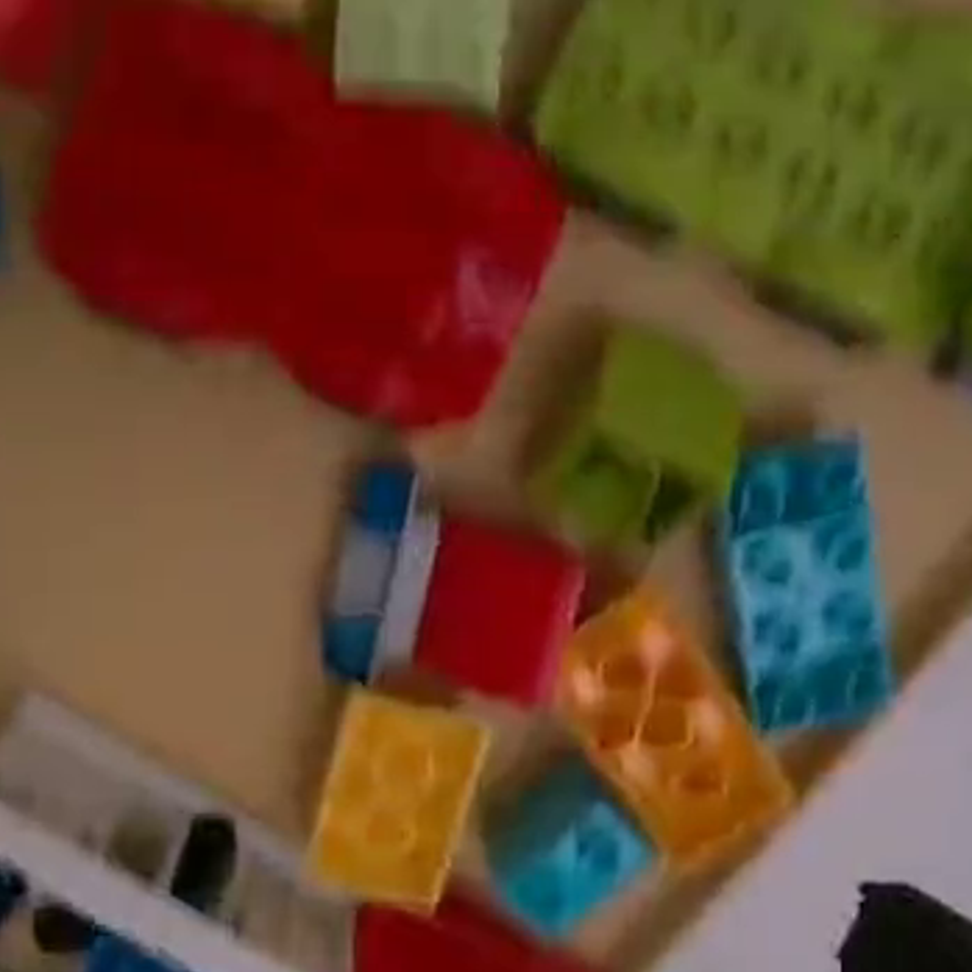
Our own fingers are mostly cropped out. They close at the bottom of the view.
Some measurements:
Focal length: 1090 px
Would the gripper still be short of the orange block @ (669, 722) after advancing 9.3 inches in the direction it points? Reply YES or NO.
NO
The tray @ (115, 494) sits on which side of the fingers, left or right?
left
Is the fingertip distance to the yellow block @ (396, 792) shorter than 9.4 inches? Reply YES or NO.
YES
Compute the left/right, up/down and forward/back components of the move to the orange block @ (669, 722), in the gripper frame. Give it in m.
right 0.063 meters, down 0.068 meters, forward 0.132 meters
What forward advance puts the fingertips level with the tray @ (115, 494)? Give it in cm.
about 15.8 centimeters
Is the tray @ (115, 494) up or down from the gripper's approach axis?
down
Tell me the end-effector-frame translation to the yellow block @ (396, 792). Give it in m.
right 0.002 meters, down 0.082 meters, forward 0.126 meters
